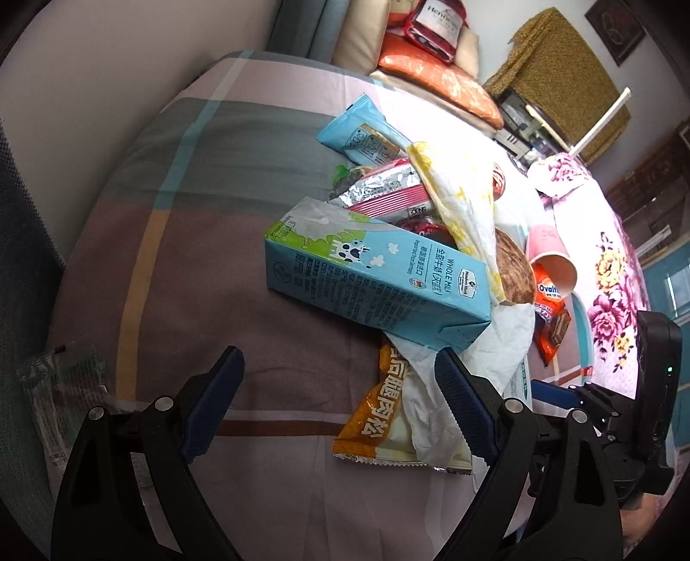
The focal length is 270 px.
Depth of the blue milk carton from the viewer?
[A] 125 millimeters [B] 62 millimeters
Answer: [A] 125 millimeters
Edge to edge, how wide is the blue milk carton?
[A] 167 millimeters [B] 118 millimeters [C] 84 millimeters [D] 59 millimeters
Answer: [D] 59 millimeters
